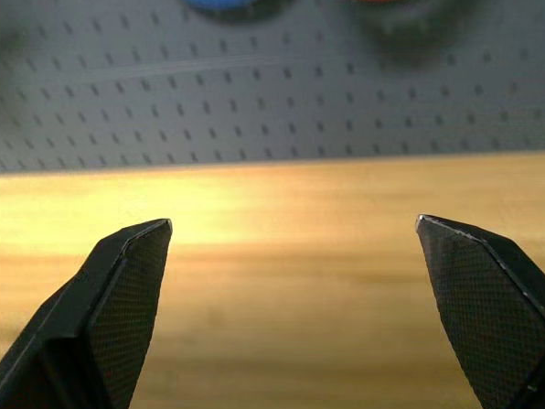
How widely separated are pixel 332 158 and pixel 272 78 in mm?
92

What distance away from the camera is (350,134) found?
12.88 inches

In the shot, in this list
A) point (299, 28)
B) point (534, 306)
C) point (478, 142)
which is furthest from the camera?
point (478, 142)

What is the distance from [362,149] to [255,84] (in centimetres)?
11.4

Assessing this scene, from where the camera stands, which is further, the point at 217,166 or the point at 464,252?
the point at 217,166

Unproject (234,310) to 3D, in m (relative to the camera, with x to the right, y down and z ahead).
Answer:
(-0.024, 0.067, 0.226)

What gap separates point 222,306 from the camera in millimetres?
229

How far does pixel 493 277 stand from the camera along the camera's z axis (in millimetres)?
71

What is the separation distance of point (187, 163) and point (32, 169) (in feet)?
0.587

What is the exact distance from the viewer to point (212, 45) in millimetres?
283

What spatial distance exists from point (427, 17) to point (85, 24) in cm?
26.0

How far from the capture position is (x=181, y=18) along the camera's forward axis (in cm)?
27.2

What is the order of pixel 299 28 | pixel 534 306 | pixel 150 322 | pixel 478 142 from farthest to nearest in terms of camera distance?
pixel 478 142
pixel 299 28
pixel 150 322
pixel 534 306

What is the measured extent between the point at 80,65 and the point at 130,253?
29.7 centimetres

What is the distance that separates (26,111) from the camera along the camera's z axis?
1.106 feet

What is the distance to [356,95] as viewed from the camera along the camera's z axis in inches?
11.94

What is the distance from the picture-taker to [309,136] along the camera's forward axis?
33.1cm

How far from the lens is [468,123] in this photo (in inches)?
12.37

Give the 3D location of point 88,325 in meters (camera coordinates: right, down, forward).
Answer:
(-0.030, 0.020, 0.057)

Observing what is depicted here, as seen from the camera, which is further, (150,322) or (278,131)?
(278,131)

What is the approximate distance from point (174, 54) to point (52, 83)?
0.398 feet

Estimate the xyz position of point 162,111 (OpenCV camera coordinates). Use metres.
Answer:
(-0.101, -0.085, 0.326)

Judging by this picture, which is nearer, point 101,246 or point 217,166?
point 101,246
